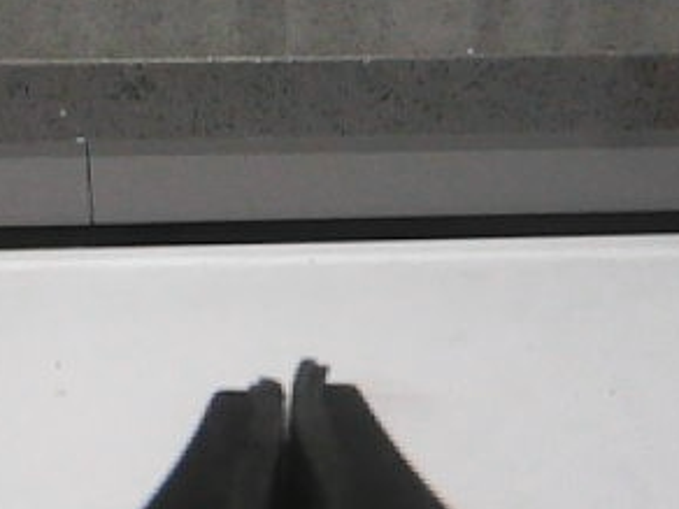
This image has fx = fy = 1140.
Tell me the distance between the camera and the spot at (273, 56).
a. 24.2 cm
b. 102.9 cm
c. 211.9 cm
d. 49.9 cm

d.

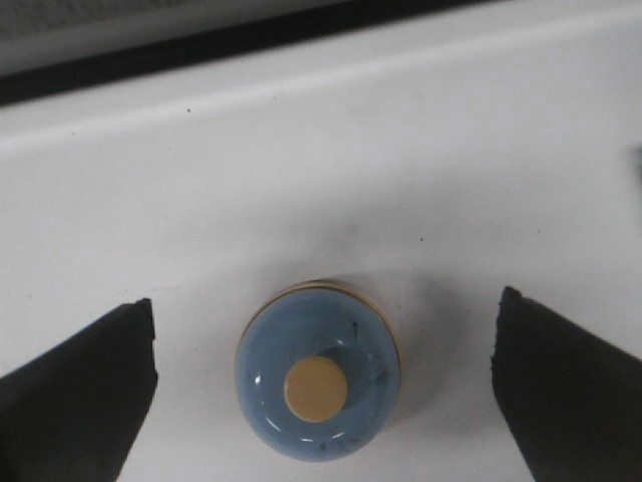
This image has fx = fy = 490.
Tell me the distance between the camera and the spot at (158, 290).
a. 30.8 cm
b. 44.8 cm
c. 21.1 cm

c.

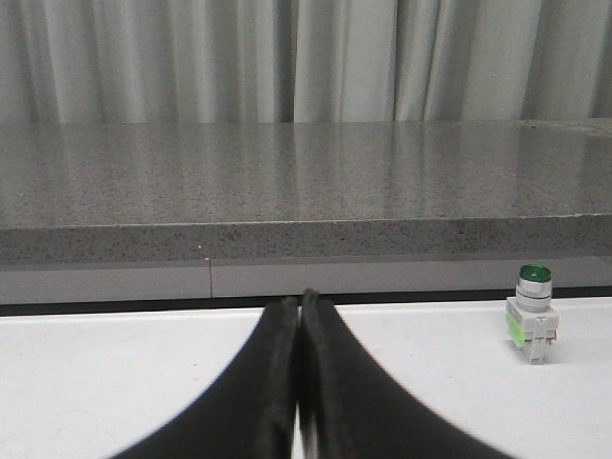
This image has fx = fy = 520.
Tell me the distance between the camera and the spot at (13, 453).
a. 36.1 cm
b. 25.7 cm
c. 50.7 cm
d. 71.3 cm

a.

